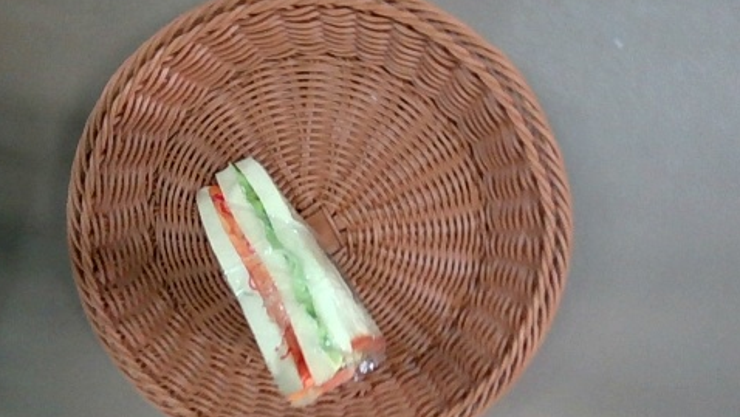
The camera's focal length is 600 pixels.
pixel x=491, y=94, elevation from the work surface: 5 centimeters.
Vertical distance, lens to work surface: 39 centimeters.
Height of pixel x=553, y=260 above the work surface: 5 centimeters.
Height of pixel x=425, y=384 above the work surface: 3 centimeters.
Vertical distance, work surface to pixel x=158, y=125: 2 centimeters.
